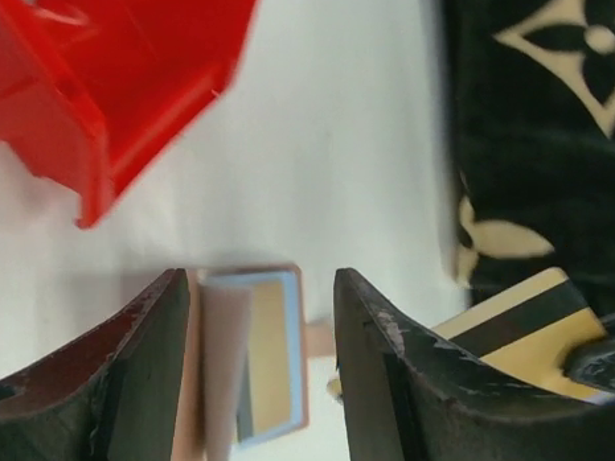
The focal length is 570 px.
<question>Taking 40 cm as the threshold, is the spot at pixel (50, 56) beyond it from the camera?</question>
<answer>Nope.</answer>
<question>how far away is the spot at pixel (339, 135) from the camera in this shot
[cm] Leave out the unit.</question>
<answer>43.2</answer>
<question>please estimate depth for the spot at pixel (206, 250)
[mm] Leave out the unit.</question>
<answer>322</answer>
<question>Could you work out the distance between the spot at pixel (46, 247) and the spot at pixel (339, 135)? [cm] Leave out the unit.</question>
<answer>24.4</answer>
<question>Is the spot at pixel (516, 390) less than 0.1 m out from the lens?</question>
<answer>Yep.</answer>
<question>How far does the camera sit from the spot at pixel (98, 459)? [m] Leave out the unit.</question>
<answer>0.068</answer>
